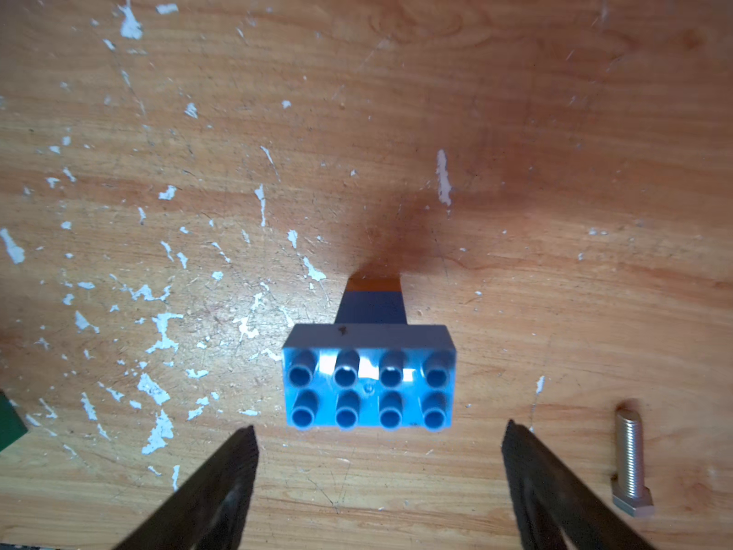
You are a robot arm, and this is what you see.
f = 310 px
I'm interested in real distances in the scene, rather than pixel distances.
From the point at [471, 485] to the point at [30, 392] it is 12.2 inches.
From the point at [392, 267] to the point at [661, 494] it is 10.0 inches.
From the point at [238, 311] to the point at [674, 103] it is 10.5 inches.
